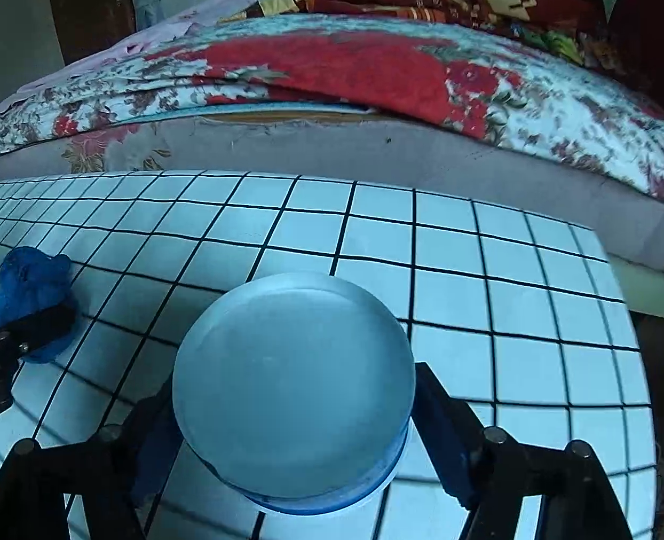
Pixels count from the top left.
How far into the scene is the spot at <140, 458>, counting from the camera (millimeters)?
Looks like 61 mm.
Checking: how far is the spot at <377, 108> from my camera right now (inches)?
Close to 10.3 in.
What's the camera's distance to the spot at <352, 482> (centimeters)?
Roughly 6.8 cm.
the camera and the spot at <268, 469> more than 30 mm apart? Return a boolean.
true
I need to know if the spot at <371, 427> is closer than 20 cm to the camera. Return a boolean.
true
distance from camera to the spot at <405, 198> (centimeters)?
Depth: 23.0 cm.
